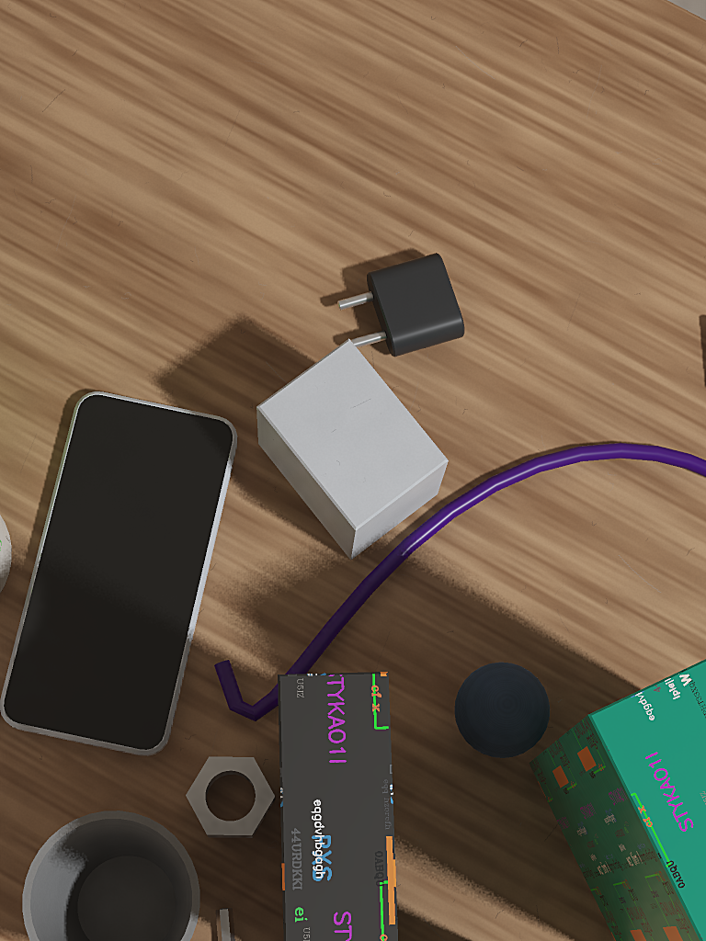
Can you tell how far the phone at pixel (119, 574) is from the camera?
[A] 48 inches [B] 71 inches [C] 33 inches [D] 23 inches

C

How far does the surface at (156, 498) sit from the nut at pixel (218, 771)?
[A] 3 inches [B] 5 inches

B

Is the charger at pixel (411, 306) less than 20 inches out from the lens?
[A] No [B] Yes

A

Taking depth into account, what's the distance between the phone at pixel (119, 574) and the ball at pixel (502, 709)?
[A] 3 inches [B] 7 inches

B

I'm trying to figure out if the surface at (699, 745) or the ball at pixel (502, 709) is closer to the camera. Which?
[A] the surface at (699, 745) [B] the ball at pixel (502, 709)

A

